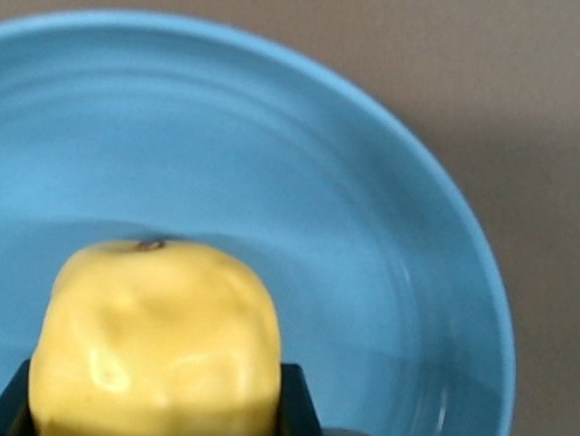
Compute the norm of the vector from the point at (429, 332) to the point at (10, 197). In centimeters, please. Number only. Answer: 11.9
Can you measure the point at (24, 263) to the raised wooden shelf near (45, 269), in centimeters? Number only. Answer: can't see any raised wooden shelf
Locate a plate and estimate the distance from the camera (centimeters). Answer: (106, 134), 15.4 cm
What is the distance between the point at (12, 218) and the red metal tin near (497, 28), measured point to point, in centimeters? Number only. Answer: no red metal tin visible
